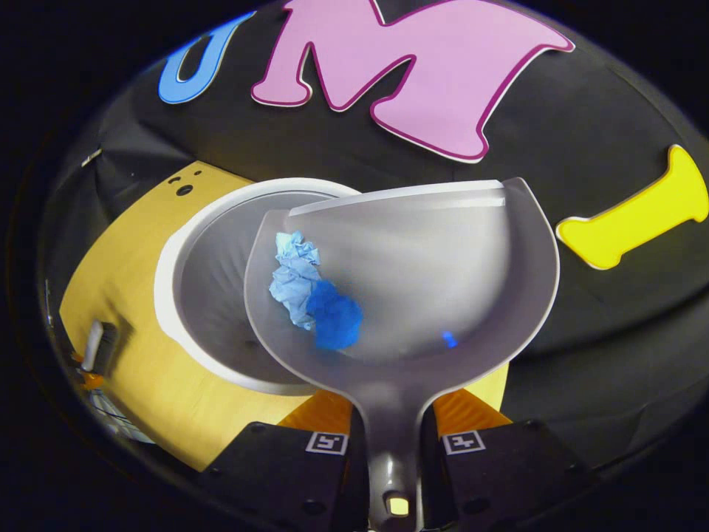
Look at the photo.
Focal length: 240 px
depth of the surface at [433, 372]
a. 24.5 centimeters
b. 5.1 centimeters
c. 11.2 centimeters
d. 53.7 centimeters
c
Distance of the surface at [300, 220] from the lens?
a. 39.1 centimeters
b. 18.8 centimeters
b
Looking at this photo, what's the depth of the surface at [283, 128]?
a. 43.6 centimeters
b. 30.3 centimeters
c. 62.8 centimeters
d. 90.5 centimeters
b
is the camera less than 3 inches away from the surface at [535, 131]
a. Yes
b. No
b
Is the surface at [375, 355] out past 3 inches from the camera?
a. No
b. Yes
b
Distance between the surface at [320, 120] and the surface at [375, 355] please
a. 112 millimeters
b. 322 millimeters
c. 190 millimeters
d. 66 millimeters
b
